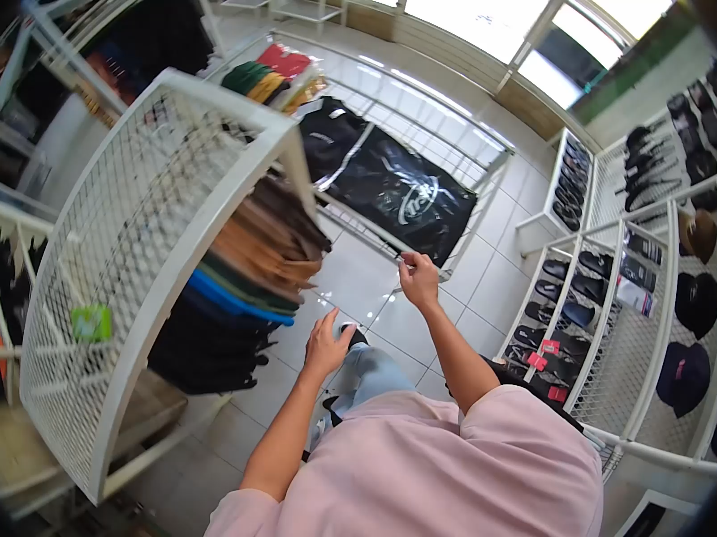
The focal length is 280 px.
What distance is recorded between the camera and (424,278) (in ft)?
1.882

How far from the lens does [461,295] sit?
57.76 inches

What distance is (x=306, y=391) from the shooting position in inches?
17.07

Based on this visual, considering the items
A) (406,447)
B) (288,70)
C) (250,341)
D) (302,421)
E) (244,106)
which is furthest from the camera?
(288,70)

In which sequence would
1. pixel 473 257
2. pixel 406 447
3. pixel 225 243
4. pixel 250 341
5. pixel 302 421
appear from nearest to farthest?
pixel 406 447 → pixel 302 421 → pixel 225 243 → pixel 250 341 → pixel 473 257

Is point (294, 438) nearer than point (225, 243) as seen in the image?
Yes

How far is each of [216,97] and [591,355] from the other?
1200mm

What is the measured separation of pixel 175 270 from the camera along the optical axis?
0.317m

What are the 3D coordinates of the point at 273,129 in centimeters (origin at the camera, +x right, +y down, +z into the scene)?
(-12.5, -20.7, 35.9)

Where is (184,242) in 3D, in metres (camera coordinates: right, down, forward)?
(-0.240, -0.036, 0.325)

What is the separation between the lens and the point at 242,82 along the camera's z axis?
2.658 ft

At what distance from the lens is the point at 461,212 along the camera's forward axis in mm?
803

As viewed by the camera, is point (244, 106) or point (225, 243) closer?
point (244, 106)

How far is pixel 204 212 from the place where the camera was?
335mm

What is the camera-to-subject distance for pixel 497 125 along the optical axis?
1.725m

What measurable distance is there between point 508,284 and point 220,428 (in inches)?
71.60

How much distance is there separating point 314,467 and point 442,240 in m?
0.671

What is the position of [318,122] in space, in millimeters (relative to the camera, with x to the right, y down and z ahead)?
(-140, -523, 884)

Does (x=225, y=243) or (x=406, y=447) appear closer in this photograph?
(x=406, y=447)

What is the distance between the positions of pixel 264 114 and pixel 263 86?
2.180 ft

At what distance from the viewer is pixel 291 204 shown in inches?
24.41

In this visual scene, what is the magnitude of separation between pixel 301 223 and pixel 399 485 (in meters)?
0.581

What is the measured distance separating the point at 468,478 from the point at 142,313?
1.491 feet
